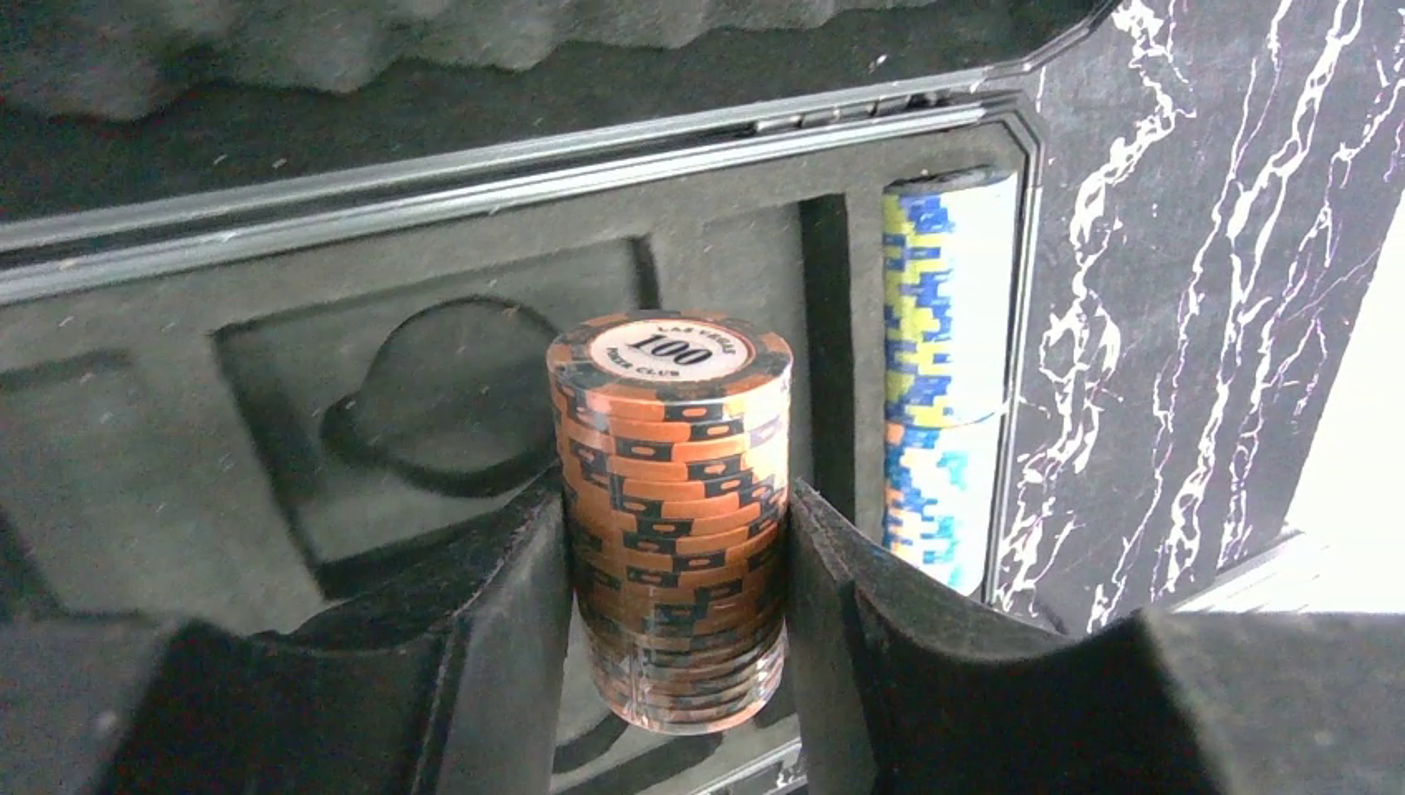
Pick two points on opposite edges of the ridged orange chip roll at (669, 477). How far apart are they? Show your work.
Actual size ≈ 7.7 cm
Edges: (669, 315), (669, 734)
Size in the image = 734 − 315 = 419 px
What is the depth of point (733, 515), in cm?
11.6
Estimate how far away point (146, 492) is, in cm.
15.5
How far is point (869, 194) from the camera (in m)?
0.180
